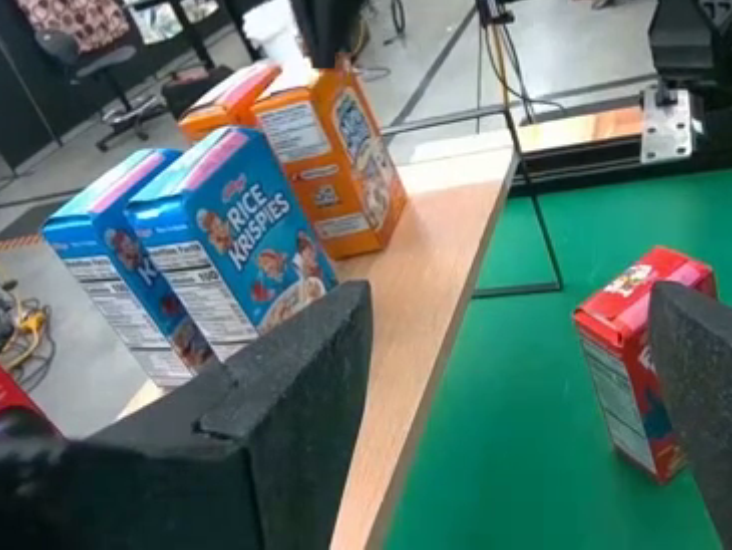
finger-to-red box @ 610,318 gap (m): 0.251
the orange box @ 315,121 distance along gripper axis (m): 0.292
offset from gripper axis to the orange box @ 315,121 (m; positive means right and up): -0.095, -0.038
